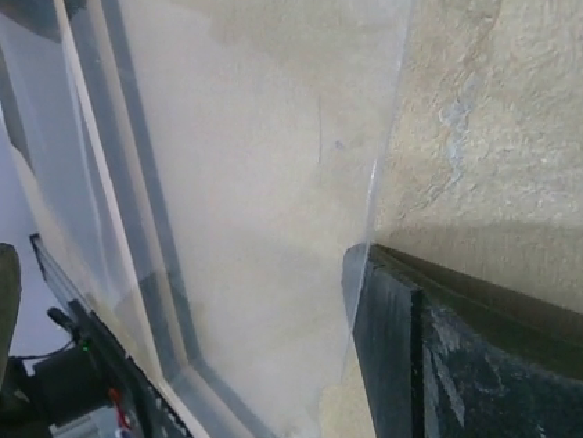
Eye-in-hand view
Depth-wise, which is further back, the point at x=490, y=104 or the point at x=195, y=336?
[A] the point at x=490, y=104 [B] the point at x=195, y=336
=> B
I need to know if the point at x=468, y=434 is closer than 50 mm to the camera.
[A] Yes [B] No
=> B
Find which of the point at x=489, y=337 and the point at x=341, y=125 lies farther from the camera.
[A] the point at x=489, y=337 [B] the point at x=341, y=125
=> B
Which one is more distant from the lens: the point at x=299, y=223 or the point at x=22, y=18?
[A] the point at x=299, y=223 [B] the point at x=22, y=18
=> B
